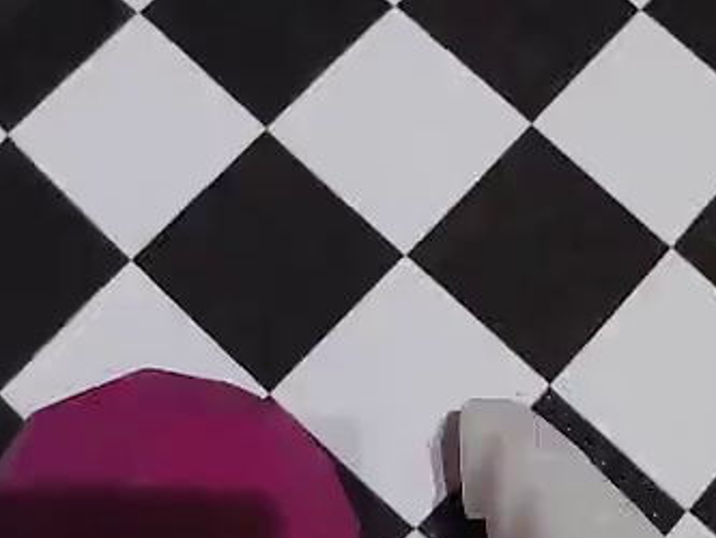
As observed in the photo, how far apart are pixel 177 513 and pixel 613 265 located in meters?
0.06

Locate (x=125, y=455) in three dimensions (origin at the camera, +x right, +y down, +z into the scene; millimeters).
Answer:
(-18, 14, 87)

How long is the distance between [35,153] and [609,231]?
6.2 cm

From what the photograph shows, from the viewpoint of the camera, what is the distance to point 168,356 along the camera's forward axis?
119 mm

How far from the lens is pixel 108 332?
120 mm

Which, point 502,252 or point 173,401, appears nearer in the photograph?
point 173,401

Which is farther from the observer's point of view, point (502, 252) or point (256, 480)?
point (502, 252)

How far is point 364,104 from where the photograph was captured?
4.95 inches

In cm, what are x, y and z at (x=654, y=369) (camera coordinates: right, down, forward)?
(3.1, 1.1, 12.0)

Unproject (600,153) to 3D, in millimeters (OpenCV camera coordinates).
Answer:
(26, -12, 125)

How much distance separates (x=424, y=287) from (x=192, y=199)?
26mm

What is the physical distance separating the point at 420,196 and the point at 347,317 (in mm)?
15

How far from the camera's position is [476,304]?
0.12 meters

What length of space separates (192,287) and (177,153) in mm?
15

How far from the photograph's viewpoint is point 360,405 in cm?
11.8

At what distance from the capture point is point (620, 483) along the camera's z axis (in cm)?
11.7

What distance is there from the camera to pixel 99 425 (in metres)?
0.09

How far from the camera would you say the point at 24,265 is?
0.12m

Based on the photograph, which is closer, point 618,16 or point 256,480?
point 256,480

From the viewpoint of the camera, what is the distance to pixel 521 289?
12.1 centimetres
